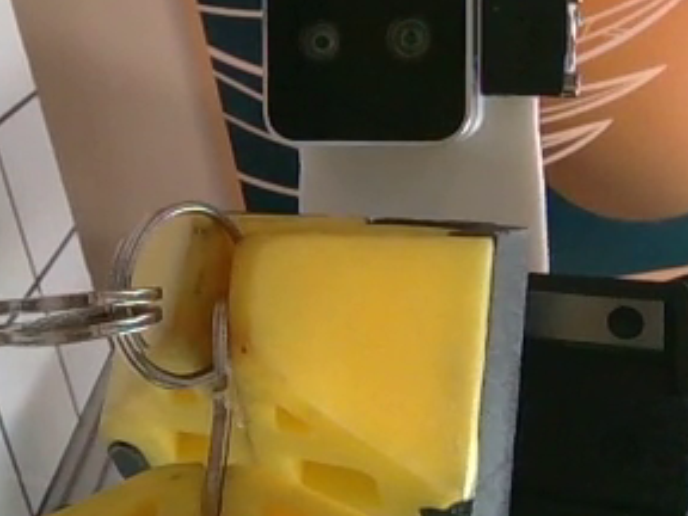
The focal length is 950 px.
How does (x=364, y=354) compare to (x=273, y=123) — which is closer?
(x=364, y=354)

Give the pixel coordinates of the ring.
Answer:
(163, 280)

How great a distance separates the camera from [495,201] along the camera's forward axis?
198 mm

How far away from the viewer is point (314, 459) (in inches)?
4.45

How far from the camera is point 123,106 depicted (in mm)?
675

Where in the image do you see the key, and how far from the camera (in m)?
(216, 464), 0.092 m

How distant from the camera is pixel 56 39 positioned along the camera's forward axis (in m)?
0.644

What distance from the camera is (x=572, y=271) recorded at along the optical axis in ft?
2.470

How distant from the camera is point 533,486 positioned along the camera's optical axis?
16.7 cm

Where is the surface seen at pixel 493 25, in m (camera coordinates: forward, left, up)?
(0.191, -0.029, 0.046)

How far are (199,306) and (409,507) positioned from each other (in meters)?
0.034

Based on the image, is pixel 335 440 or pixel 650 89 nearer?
pixel 335 440

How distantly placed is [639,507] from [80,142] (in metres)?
0.572

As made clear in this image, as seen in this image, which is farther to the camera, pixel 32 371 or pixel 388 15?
pixel 32 371

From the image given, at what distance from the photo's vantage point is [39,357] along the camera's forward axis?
554mm

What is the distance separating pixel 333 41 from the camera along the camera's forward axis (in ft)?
0.619

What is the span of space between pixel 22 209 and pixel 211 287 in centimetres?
48.8

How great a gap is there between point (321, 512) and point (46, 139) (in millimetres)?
577

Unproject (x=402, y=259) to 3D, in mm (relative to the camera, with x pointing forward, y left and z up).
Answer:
(113, -6, 0)
